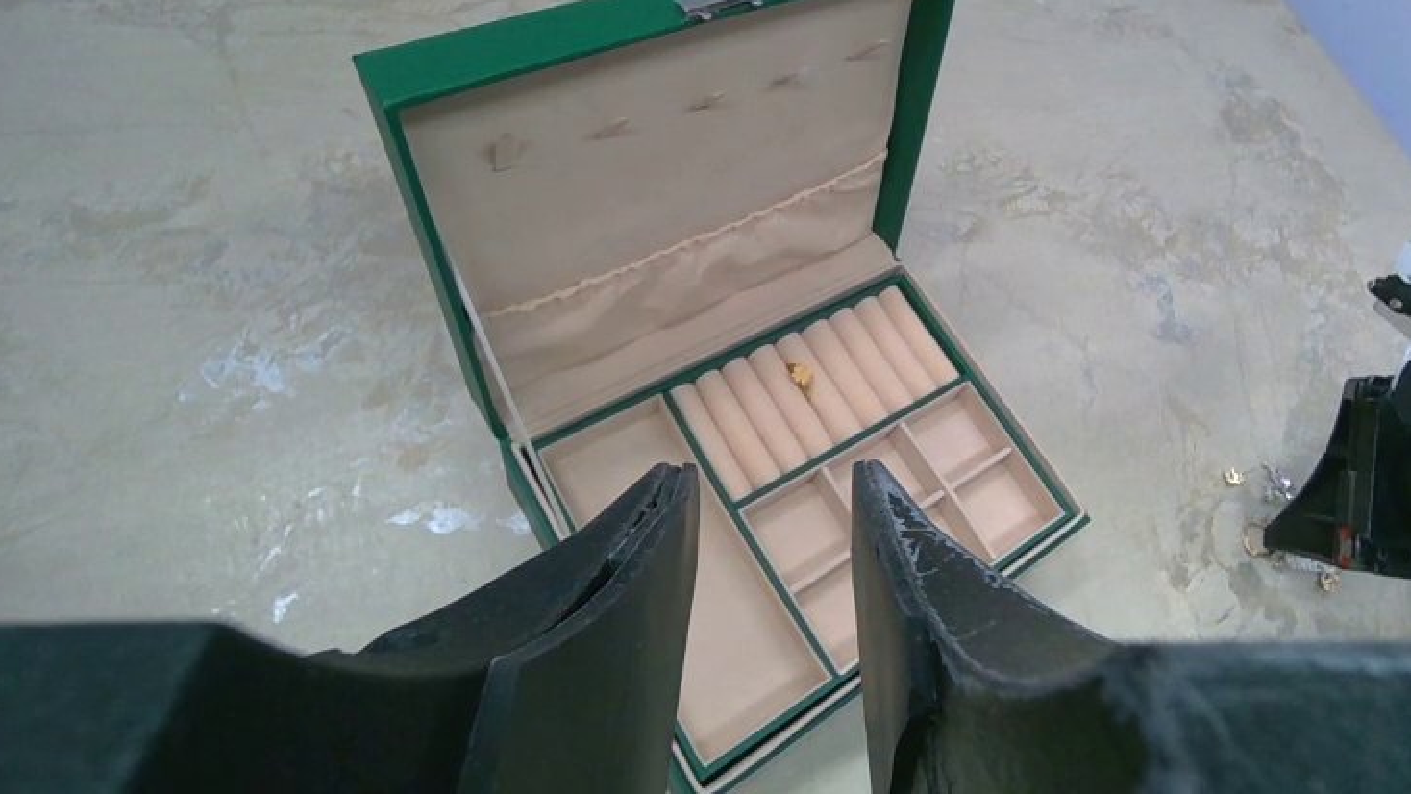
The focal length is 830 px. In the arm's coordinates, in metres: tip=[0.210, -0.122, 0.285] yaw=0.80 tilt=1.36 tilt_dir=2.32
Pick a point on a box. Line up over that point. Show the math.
Box: pixel (652, 139)
Going straight down, the gripper lands at: (659, 683)
Error right in the image ≈ -0.031 m
Error up in the image ≈ 0.172 m
Image right, in the arm's axes = (cos(yaw), sin(yaw)) = (cos(0.80), sin(0.80)) = (0.697, 0.717)
Image up, in the arm's axes = (-sin(yaw), cos(yaw)) = (-0.717, 0.697)
Move = error right × image right + error up × image up = -0.031 × (0.697, 0.717) + 0.172 × (-0.717, 0.697) = (-0.145, 0.098) m
Target = tip + move = (0.210, -0.122) + (-0.145, 0.098) = (0.065, -0.024) m
Distance to move = √((-0.145)² + 0.098²) = 0.175 m
Lined up before the move (within 0.02 m)? 0.175 ≥ 0.02, so no
